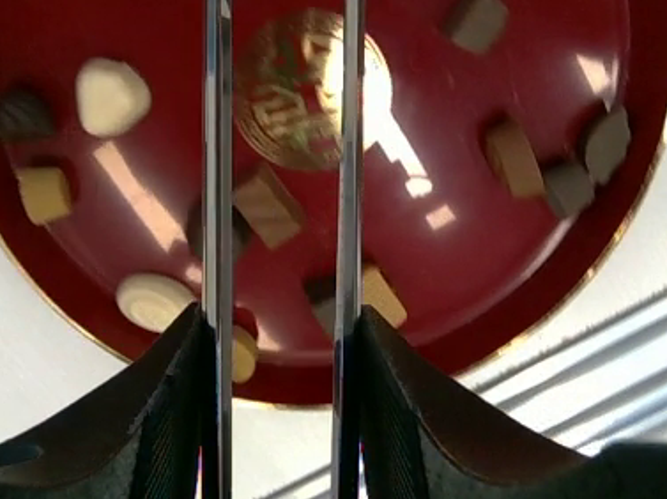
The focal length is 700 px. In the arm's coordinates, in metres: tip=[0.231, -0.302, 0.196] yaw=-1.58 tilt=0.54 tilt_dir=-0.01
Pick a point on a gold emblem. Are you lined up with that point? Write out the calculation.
Gold emblem: at (291, 69)
Spot straight below the gripper: (281, 149)
Offset right in the picture ≈ 0.004 m
Offset up in the picture ≈ 0.036 m
Picture right, in the arm's axes = (cos(yaw), sin(yaw)) = (cos(-1.58), sin(-1.58)) = (-0.009, -1.000)
Picture up, in the arm's axes = (-sin(yaw), cos(yaw)) = (1.000, -0.009)
Move = offset right × picture right + offset up × picture up = 0.004 × (-0.009, -1.000) + 0.036 × (1.000, -0.009) = (0.036, -0.004) m
Target = tip + move = (0.231, -0.302) + (0.036, -0.004) = (0.267, -0.306) m
Length of the move = √(0.036² + (-0.004)²) = 0.036 m
Lined up (within 0.02 m)? 0.036 ≥ 0.02, so no
